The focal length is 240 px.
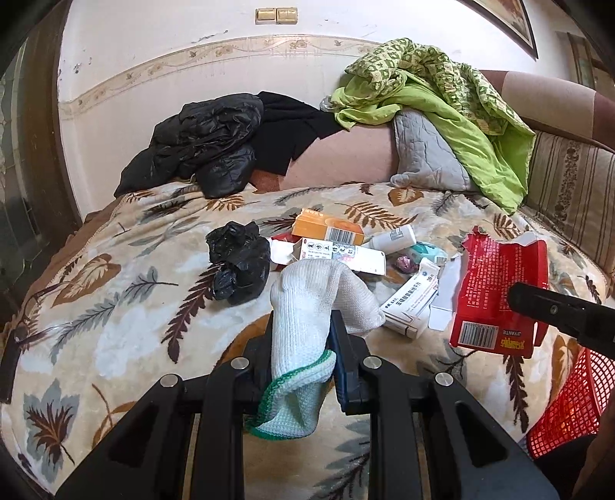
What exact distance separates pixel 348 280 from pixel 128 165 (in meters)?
0.910

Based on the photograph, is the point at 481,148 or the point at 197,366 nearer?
the point at 197,366

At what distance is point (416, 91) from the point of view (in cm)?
61.2

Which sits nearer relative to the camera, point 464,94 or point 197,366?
point 197,366

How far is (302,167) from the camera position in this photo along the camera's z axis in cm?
67.1

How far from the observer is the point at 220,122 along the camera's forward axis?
57.4 centimetres

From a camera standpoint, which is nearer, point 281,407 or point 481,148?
point 281,407

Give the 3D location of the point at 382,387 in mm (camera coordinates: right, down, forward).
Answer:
(24, 42, 65)

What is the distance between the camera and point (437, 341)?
20.2cm

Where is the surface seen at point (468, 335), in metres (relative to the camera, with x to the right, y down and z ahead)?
(0.115, 0.056, 0.132)

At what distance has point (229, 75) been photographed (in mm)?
694

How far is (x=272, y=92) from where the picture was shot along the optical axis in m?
0.773

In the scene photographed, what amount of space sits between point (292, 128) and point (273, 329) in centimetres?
70.8

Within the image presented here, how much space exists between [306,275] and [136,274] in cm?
30.7

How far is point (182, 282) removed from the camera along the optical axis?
0.966 ft

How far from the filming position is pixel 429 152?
1.919ft

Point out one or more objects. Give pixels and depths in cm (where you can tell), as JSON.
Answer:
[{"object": "crumpled black bag", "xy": [238, 265], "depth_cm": 23.7}, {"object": "grey pillow", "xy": [426, 154], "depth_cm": 58.5}, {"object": "orange box", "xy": [326, 227], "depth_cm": 33.7}, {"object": "white box", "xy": [338, 256]}, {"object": "white knit glove", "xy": [307, 308], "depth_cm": 9.8}, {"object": "black jacket", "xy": [200, 146], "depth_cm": 56.3}]

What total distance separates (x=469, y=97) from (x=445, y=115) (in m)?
0.187
